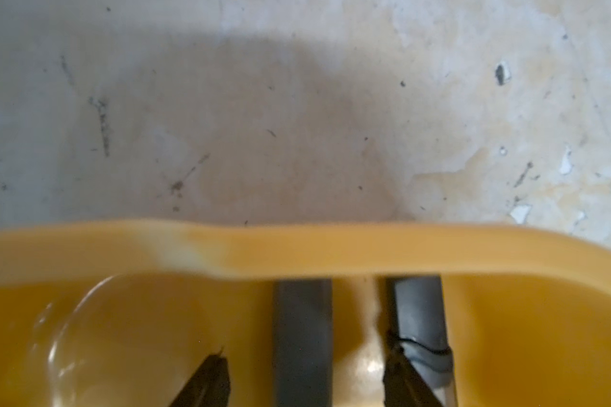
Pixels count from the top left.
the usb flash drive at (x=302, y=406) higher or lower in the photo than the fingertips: lower
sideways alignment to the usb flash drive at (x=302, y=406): 0.003 m left
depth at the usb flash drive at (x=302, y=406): 0.099 m
